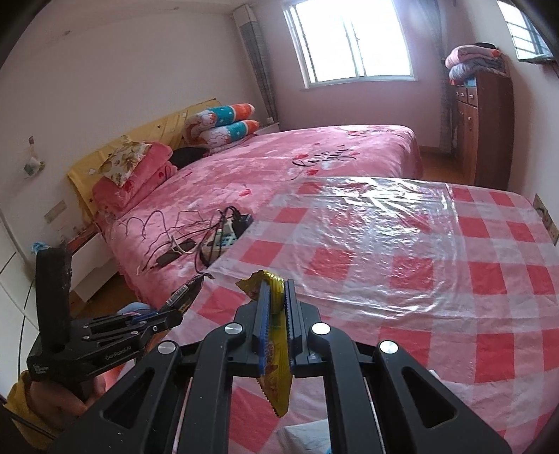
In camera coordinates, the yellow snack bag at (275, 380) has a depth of 89 mm.
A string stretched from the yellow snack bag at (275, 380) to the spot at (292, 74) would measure 3103 mm.
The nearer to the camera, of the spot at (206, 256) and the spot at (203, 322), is the spot at (203, 322).
